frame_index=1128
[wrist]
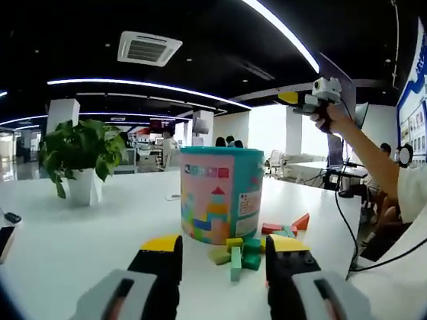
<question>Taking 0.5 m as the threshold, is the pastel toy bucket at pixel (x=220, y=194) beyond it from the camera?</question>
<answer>no</answer>
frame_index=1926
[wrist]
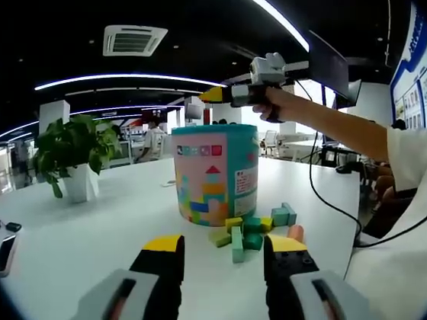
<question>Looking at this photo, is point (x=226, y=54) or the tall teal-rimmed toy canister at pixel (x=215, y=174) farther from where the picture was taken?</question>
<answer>point (x=226, y=54)</answer>
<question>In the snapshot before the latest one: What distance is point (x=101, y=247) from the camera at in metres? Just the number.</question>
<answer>0.24</answer>
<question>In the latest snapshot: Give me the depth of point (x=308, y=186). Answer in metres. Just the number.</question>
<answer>0.50</answer>
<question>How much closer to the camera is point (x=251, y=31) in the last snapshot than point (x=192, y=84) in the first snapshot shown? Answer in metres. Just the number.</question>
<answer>2.20</answer>
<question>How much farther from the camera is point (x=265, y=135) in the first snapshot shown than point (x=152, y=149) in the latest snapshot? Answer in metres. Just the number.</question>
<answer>2.61</answer>
